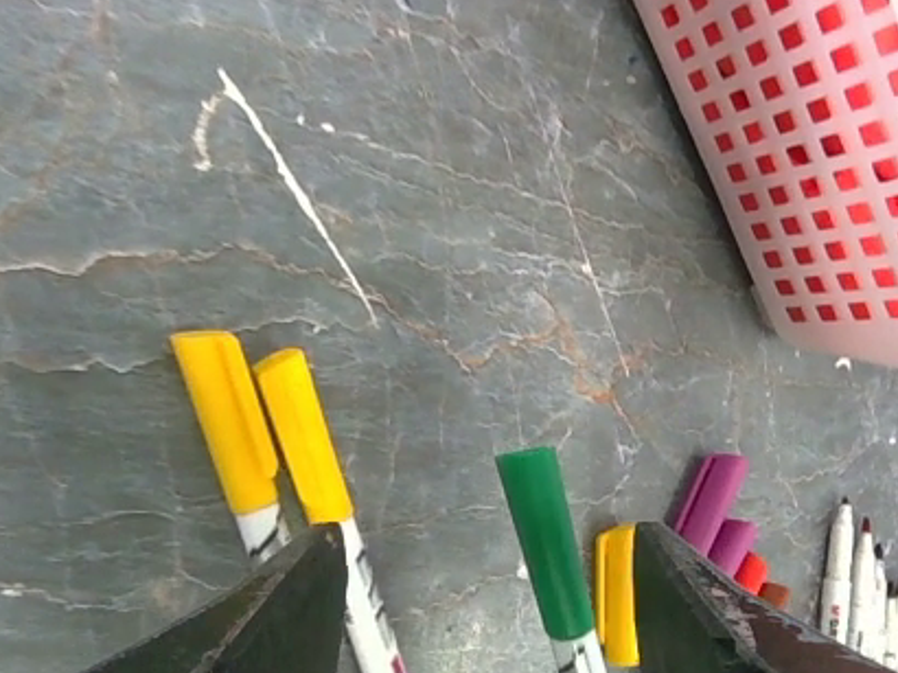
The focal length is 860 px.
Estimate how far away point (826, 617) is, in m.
0.316
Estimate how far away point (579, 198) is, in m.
0.262
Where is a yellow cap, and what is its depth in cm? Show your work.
Position in the image: (211, 358)
Endpoints: (202, 332), (260, 507)
Span in pixels = sqrt((260 - 202)^2 + (507 - 332)^2) = 184 px
True span ≈ 4.0 cm
Depth = focal length * true span / span in pixels = 860 * 4.0 / 184 = 18.7 cm
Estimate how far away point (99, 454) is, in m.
0.178
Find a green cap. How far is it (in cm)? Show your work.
Position in the image: (533, 478)
Endpoints: (522, 550), (575, 537)
Span in pixels = sqrt((575 - 522)^2 + (550 - 537)^2) = 55 px
True span ≈ 1.1 cm
Depth = focal length * true span / span in pixels = 860 * 1.1 / 55 = 17.2 cm
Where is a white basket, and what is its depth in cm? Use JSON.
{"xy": [824, 93], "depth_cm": 22.7}
